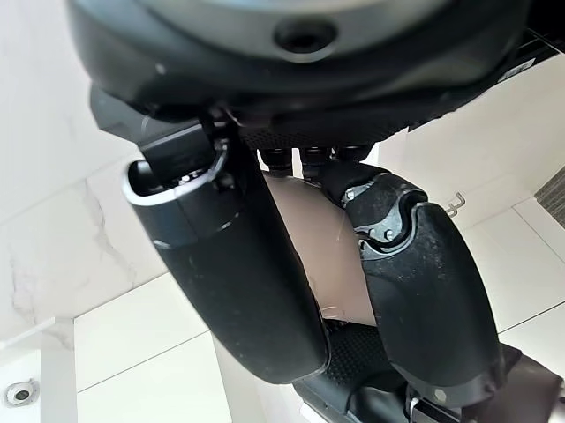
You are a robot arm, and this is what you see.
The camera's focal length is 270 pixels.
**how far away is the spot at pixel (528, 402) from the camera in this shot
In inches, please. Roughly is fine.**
4 inches

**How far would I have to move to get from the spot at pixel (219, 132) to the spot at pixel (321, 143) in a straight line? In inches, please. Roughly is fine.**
1 inch

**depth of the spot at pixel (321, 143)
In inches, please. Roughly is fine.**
3 inches

